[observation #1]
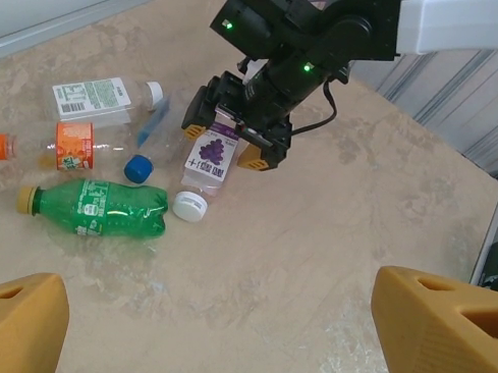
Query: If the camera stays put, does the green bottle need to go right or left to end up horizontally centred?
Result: right
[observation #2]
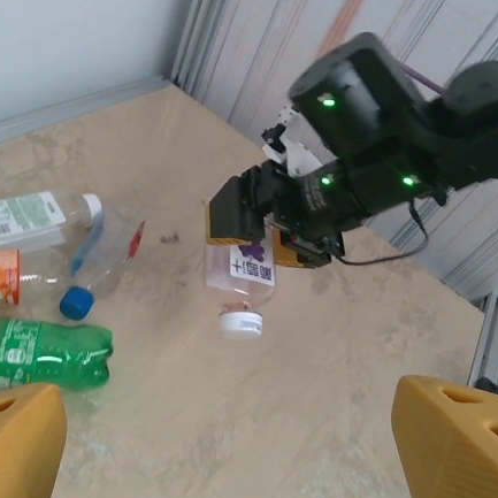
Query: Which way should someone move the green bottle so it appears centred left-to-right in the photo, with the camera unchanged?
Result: right
